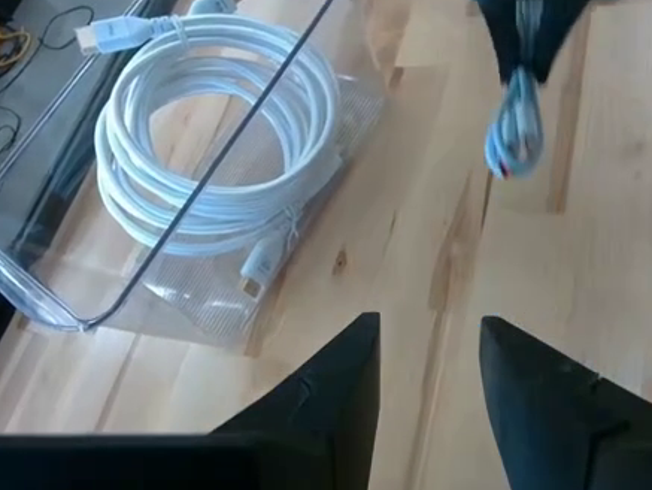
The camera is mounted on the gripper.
Taking depth into account, what's the distance between pixel [366, 215] and pixel [551, 163] in millimeters?
116 mm
At what distance from the camera does pixel [366, 215] appear in millimeters?
309 mm
Judge whether pixel [551, 163] lies more than 100 mm away from the camera. (Y/N)
Y
